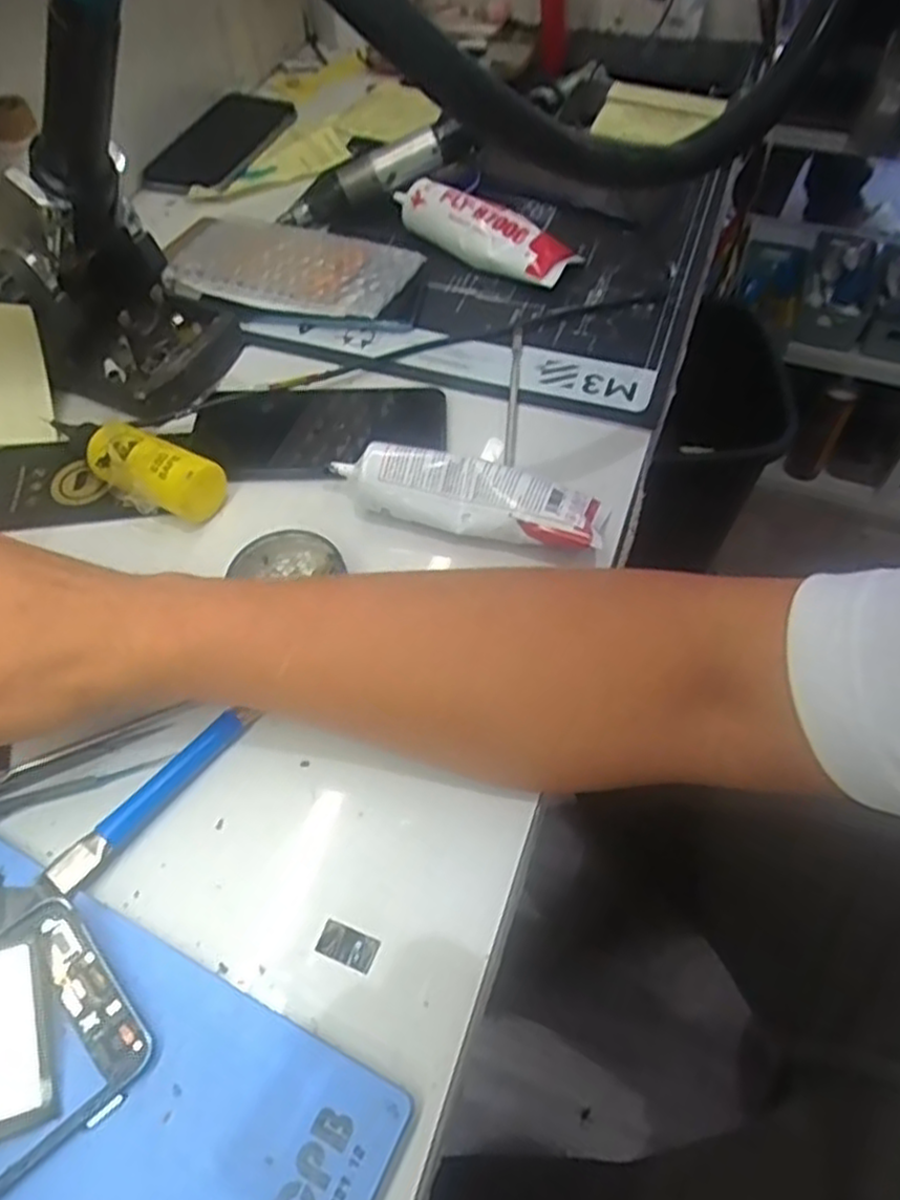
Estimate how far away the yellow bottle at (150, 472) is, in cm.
44.9
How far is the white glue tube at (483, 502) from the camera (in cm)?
42.8
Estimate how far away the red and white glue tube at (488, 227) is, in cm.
58.5
